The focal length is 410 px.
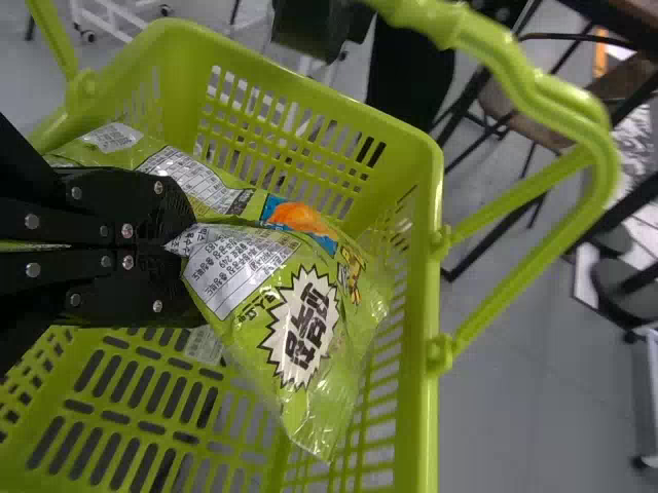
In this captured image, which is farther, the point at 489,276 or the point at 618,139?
the point at 618,139

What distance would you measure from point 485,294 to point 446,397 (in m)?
0.478

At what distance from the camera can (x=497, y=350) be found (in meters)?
1.402

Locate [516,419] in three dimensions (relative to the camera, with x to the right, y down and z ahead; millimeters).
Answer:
(575, 554, 1263)

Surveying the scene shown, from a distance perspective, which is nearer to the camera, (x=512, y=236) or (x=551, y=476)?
(x=551, y=476)

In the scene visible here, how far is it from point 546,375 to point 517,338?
0.150 m

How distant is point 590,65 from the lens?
10.421ft

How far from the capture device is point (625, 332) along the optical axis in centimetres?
162.9

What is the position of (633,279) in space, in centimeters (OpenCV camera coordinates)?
(127.0, 15.2, 169.8)

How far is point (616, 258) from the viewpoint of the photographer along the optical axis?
1878 millimetres

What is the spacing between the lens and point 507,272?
1.655 meters

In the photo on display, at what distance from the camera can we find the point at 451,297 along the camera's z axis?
4.887ft

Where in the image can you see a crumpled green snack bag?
(309, 329)

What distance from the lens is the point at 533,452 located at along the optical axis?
1213mm

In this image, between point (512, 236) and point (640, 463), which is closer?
point (640, 463)

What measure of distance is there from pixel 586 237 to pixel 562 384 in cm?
73.1

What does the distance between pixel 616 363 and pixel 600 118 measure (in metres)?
1.731

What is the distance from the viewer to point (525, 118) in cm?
146.5
